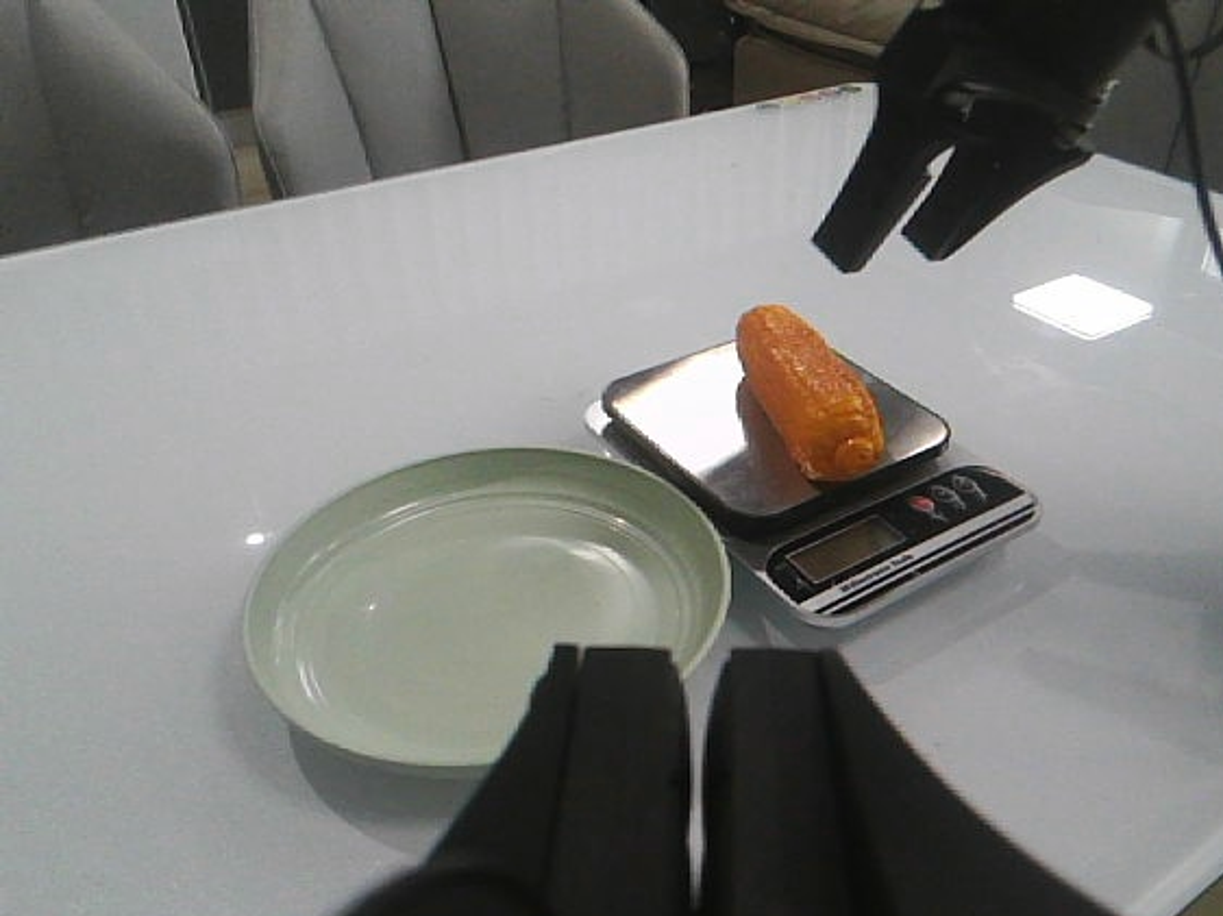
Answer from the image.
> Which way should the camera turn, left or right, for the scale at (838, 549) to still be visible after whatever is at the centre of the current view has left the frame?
right
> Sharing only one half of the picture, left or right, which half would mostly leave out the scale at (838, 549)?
left
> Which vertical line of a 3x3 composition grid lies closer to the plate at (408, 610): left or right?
left
